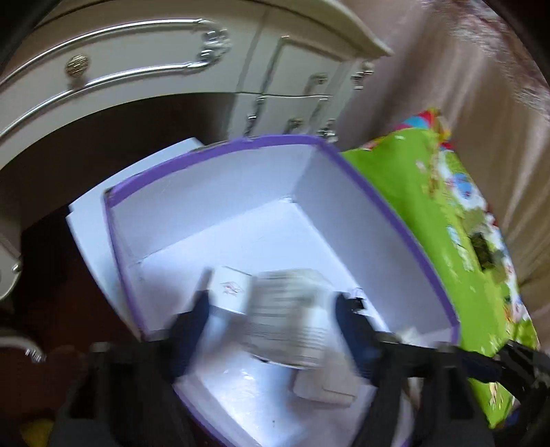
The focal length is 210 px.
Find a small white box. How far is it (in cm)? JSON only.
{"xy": [230, 290], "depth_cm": 18.5}
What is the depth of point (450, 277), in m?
0.203
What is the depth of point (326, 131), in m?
0.524
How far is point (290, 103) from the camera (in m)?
0.333
